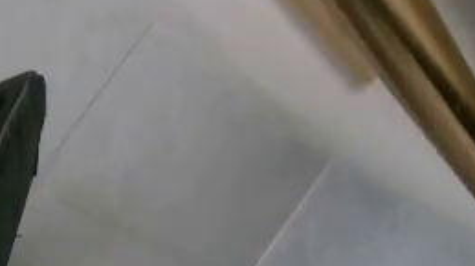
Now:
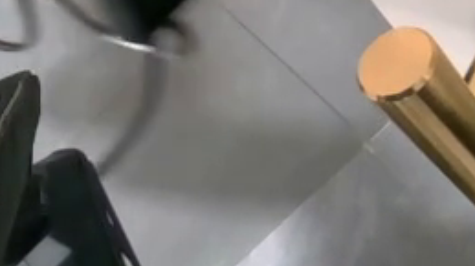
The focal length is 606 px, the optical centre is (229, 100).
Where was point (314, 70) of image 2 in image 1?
[160, 238]
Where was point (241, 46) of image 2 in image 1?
[72, 234]
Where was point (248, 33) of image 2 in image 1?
[77, 219]
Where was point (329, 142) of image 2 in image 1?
out of view
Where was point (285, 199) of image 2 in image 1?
out of view
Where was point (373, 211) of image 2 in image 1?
out of view
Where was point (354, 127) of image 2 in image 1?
out of view
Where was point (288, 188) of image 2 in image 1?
out of view
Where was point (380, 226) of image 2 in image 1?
out of view
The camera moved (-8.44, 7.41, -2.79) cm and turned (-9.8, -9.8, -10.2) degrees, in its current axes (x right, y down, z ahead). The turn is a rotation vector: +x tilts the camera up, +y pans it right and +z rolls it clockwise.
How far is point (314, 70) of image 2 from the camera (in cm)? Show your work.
Match in image 1: (160, 238)
Lens distortion: small
With the camera's turn undone = (160, 238) rotated by (9.8, 9.8, 10.2) degrees = (250, 127)
Disparity in x = 250 - 314 = -64 px
Pixels from centre = 250 - 229 = 21 px
Depth = (focal length * move right - pixels from centre * move ahead) / disparity = (606 * (-8.44) - 21 * (-2.79)) / (-64) = (-5114.64 - (-58.59)) / (-64) = -5056.05 / (-64) = 79.0 cm
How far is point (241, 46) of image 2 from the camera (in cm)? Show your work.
Match in image 1: (72, 234)
Lens distortion: small
With the camera's turn undone = (72, 234) rotated by (9.8, 9.8, 10.2) degrees = (170, 107)
Disparity in x = 170 - 241 = -71 px
Pixels from centre = 170 - 229 = -59 px
Depth = (focal length * move right - pixels from centre * move ahead) / disparity = (606 * (-8.44) - (-59) * (-2.79)) / (-71) = (-5114.64 - 164.61) / (-71) = -5279.25 / (-71) = 74.4 cm
